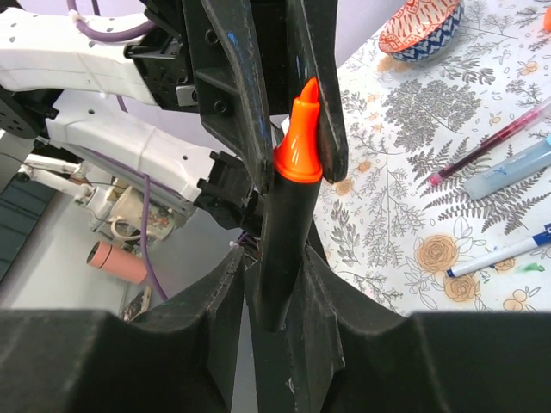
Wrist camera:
If someone looked at this image through the back of the sheet, on which side of the thin maroon-red pen at x=532, y=116 would they see the orange-red cap at x=297, y=163, right or left? Right.
If every pixel's x is replaced by the image width minus x, which side of the orange-red cap at x=297, y=163 does the white pen at x=517, y=249 land on, right or left? Left.
Would the white pen at x=517, y=249 need a longer hook than the orange-red cap at x=297, y=163 to pull it in to the camera? Yes.
To keep the thin maroon-red pen at x=532, y=116 in view, which half of the photo should you cover, the left or right? Left.
If the gripper moved left, as seen from its wrist camera, would that carry it toward the white pen at x=517, y=249? No.
